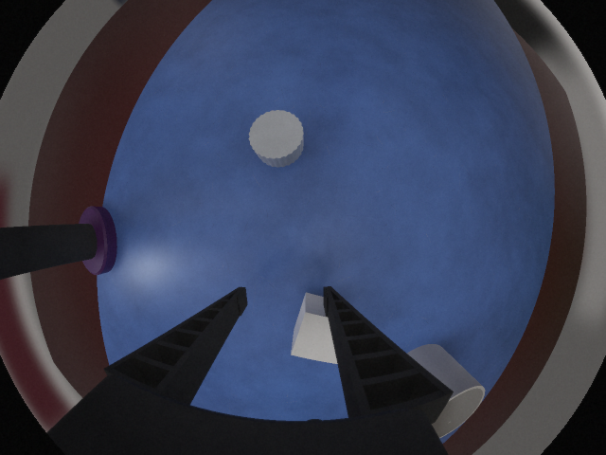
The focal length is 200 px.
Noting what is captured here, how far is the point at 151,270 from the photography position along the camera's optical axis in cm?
17.7

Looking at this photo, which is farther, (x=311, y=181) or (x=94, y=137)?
(x=94, y=137)

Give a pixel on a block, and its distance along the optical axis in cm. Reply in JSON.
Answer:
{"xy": [313, 332], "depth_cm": 13.4}

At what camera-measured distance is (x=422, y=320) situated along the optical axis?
0.174 metres

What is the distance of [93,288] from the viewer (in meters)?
1.042

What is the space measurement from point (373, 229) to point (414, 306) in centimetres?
9.2

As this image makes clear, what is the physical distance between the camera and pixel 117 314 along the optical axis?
18.1 cm

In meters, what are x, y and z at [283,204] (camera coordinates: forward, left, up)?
(0.173, 0.017, 0.020)

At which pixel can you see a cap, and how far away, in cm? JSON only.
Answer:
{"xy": [277, 137], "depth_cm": 14.6}

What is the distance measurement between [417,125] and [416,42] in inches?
5.87

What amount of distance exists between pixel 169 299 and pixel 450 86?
0.412m

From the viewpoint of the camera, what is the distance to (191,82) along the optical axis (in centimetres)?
17.0

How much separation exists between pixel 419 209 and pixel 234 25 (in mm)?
325

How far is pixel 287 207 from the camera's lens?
173 mm

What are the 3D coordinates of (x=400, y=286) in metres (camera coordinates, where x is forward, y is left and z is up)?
(0.173, -0.092, -0.056)

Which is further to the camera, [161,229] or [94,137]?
[94,137]

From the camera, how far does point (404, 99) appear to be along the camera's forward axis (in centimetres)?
16.7

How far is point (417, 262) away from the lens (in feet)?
0.564
